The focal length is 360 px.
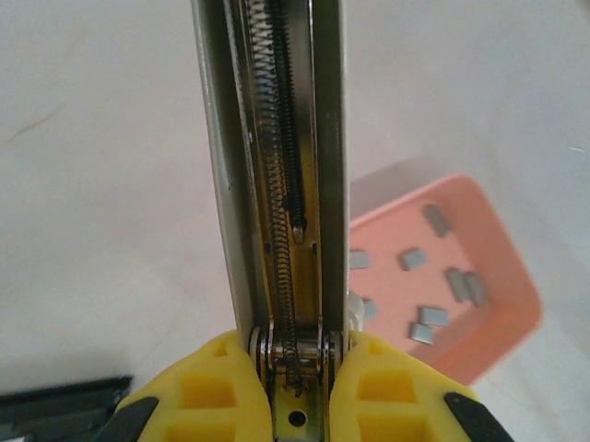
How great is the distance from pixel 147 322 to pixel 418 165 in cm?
25.4

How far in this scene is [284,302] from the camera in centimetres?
7.8

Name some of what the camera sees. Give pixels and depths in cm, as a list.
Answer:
- pink tray [498,304]: 29.9 cm

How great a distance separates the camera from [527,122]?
0.386 m

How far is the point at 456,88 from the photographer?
1.199 feet

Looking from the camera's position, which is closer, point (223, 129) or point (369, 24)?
point (223, 129)

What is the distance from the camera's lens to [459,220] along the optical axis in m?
0.308

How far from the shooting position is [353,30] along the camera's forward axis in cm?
34.3

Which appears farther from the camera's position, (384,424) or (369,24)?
(369,24)

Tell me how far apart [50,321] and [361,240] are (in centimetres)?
21.5

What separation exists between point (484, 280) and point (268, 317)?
0.279 metres

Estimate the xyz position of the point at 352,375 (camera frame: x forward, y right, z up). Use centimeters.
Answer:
(6.9, 1.1, -3.0)

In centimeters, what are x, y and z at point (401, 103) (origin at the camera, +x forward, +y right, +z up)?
(33.8, 9.9, 10.9)

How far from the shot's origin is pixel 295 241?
0.074 m

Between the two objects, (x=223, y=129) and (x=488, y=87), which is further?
(x=488, y=87)

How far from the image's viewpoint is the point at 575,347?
32.6 cm

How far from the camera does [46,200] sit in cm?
22.7

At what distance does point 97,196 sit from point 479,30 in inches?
16.62
